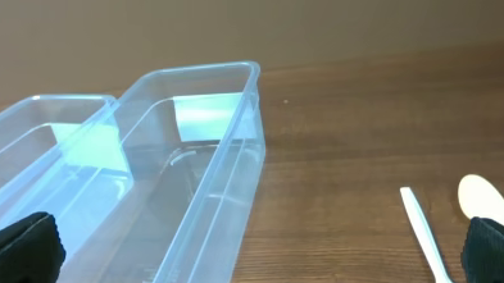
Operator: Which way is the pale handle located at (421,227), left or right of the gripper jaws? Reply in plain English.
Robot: In the photo, the pale handle located at (421,227) is found to the right of the gripper.
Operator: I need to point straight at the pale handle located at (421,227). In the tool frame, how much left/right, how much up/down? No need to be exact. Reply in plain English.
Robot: To line the gripper up with the pale handle located at (421,227) in its own frame, it should move 0.12 m right and 0.16 m down.
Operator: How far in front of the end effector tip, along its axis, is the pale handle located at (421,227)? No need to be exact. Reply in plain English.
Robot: In the gripper's forward direction, the gap from the tips to the pale handle located at (421,227) measures 0.17 m.
